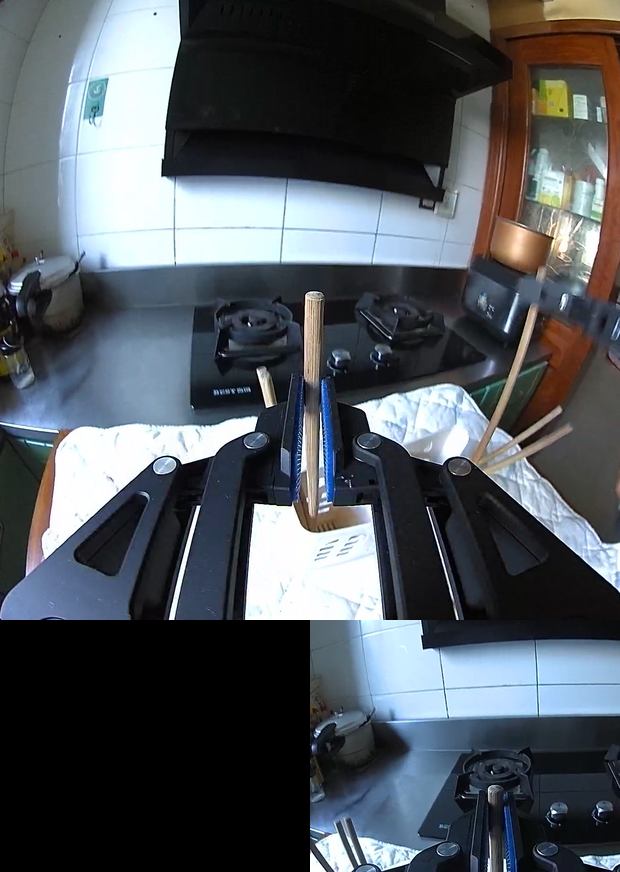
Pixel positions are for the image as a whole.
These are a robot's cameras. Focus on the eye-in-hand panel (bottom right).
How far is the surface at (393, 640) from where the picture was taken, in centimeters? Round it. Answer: 90 centimeters
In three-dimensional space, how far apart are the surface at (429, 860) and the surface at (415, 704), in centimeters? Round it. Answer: 95 centimeters
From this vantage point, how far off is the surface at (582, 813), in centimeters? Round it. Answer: 56 centimeters
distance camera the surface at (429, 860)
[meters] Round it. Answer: 0.07 meters
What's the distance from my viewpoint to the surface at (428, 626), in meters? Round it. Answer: 0.78 meters
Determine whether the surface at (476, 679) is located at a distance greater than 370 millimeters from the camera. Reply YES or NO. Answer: YES
